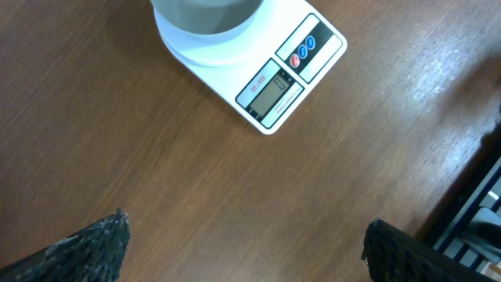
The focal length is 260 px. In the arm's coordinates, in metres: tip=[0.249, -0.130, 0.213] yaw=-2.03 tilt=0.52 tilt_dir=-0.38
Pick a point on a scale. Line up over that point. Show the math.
Scale: pixel (263, 67)
Where the gripper would land: (258, 179)
Gap right in the picture ≈ 0.005 m
Gap up in the picture ≈ 0.134 m
Picture right, in the arm's axes = (cos(yaw), sin(yaw)) = (cos(-2.03), sin(-2.03)) = (-0.443, -0.896)
Picture up, in the arm's axes = (-sin(yaw), cos(yaw)) = (0.896, -0.443)
Move = gap right · picture right + gap up · picture up = 0.005 · (-0.443, -0.896) + 0.134 · (0.896, -0.443) = (0.118, -0.064) m
Goal = tip + move = (0.249, -0.130) + (0.118, -0.064) = (0.367, -0.194) m
Distance to move = √(0.118² + (-0.064)²) = 0.134 m
Lined up to begin with (within 0.02 m)? 0.134 ≥ 0.02, so no
